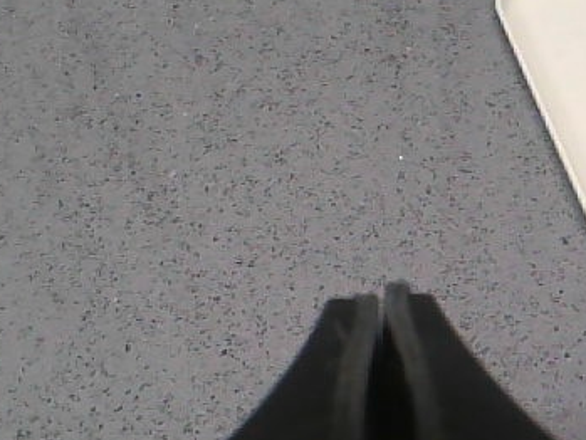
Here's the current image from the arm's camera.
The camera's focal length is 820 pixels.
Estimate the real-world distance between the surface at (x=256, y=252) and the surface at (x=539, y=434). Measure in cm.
35.7 cm
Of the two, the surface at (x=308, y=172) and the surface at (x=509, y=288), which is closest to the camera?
The surface at (x=509, y=288)
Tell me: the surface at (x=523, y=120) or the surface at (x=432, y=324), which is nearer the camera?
The surface at (x=432, y=324)
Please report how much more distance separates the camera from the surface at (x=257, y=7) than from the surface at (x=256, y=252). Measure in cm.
10.4 cm
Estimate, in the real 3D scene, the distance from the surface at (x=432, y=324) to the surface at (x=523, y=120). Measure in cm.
36.3 cm
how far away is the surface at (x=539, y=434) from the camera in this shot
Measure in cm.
8.1 cm
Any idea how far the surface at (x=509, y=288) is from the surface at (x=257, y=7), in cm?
25.9 cm
